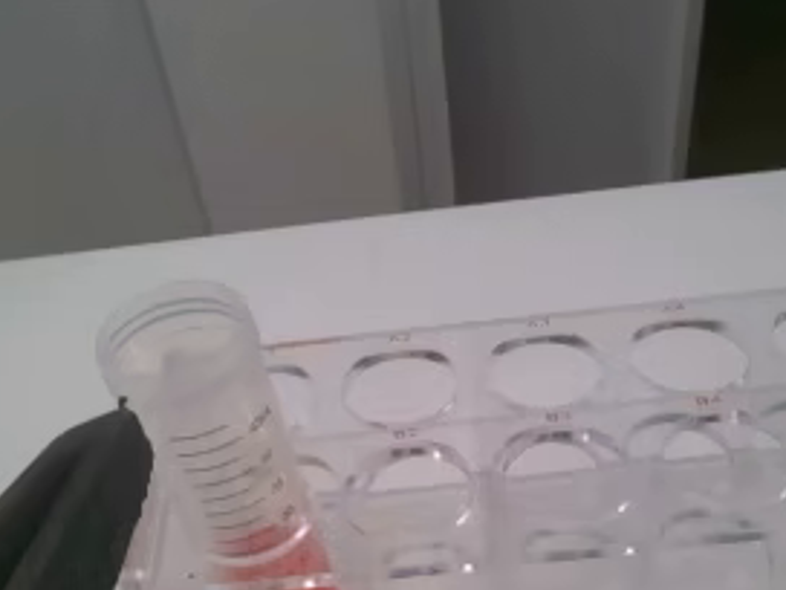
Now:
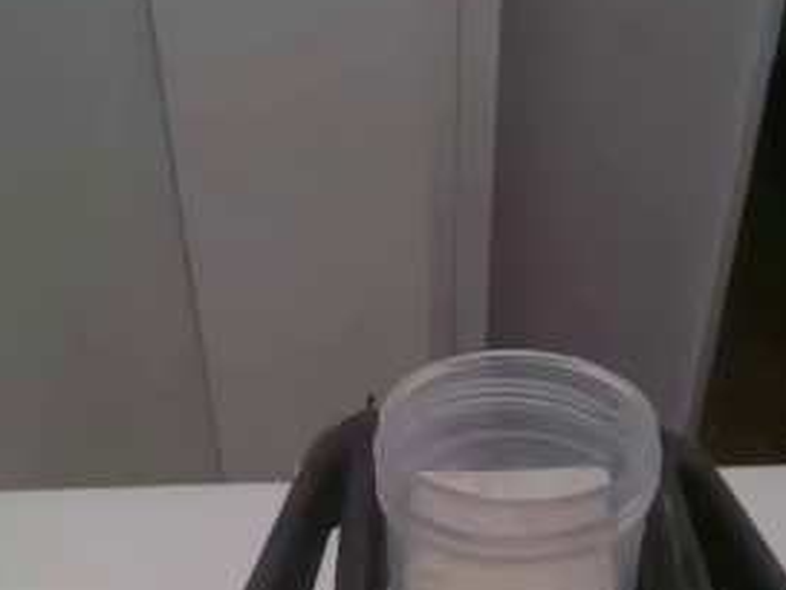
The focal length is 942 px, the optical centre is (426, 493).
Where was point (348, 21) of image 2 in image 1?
out of view
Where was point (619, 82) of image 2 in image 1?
out of view
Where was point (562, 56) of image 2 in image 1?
out of view
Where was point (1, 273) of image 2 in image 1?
out of view
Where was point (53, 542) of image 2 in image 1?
out of view
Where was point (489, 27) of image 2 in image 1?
out of view
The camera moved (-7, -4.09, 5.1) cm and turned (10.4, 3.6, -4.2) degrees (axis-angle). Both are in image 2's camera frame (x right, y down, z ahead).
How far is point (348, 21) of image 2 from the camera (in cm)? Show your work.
Same point in image 1: out of view, so can't triangulate
Estimated depth ≈ 73.1 cm
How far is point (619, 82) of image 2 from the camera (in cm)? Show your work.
Same point in image 1: out of view, so can't triangulate
Estimated depth ≈ 89.6 cm
